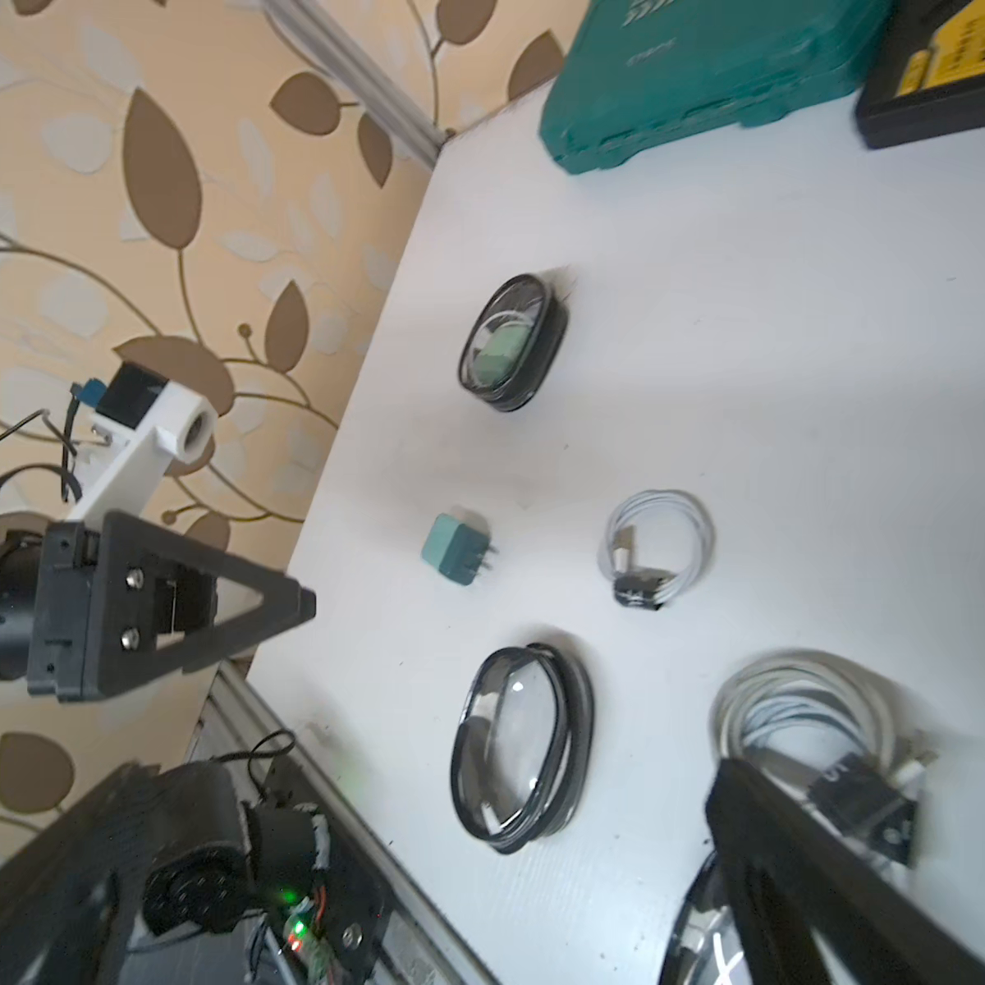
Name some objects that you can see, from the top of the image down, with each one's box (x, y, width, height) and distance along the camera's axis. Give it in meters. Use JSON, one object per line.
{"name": "green plastic case", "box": [540, 0, 352, 173], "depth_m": 0.401}
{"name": "coiled white cable", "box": [598, 490, 115, 117], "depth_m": 0.325}
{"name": "teal power adapter", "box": [421, 514, 69, 72], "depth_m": 0.427}
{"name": "coiled white cable", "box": [710, 655, 189, 122], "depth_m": 0.255}

